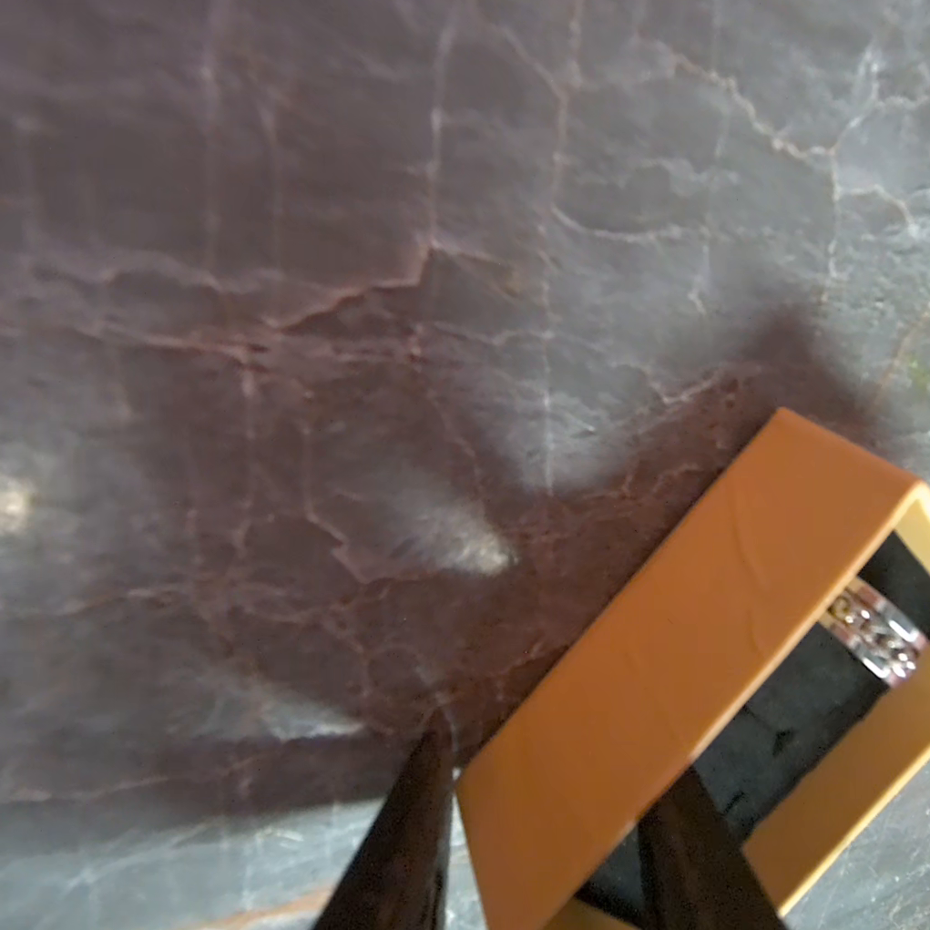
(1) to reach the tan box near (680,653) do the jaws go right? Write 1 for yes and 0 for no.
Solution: 1
